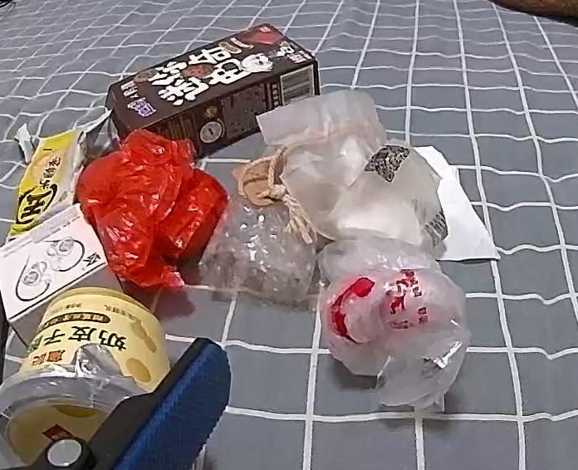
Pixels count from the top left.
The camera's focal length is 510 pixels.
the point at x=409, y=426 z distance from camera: 21.5 cm.
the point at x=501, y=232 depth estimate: 29.3 cm.
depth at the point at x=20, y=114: 47.4 cm.
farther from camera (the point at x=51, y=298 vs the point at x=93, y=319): The point at x=51, y=298.
